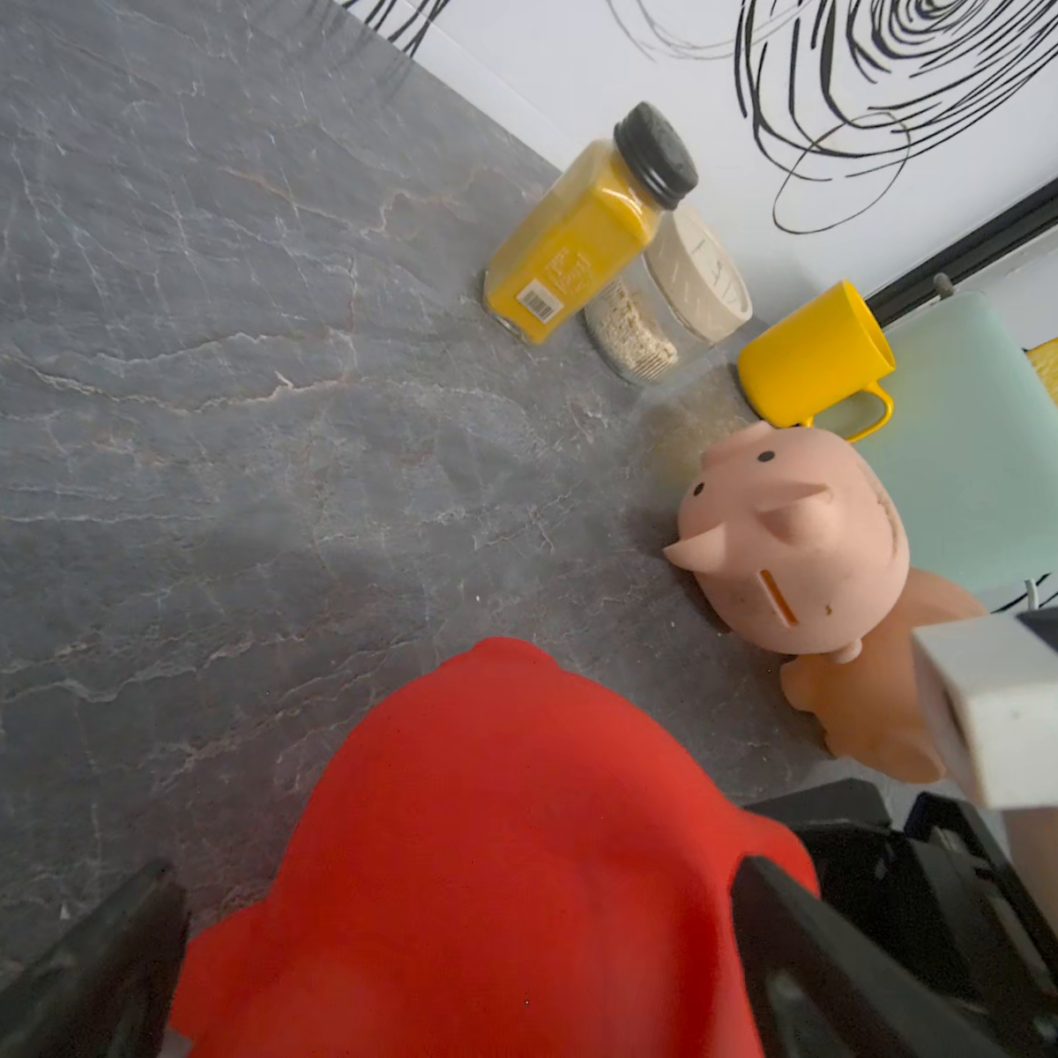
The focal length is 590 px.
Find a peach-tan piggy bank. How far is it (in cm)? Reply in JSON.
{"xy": [863, 699], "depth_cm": 32.3}
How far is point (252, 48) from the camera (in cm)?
27.9
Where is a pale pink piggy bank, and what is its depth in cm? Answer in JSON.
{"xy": [793, 541], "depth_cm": 27.8}
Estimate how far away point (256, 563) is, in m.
0.185
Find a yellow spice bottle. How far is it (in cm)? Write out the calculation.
Pixel: (593, 222)
Endpoints: (549, 189), (630, 260)
Size in the image = √((630 - 549)² + (260 - 189)²) = 108 px
Actual size ≈ 5.1 cm
Distance = focal length × actual size / size in the image = 590 × 5.1 / 108 = 27.9 cm
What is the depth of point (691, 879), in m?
0.098
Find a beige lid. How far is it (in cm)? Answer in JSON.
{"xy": [687, 258], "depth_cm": 33.0}
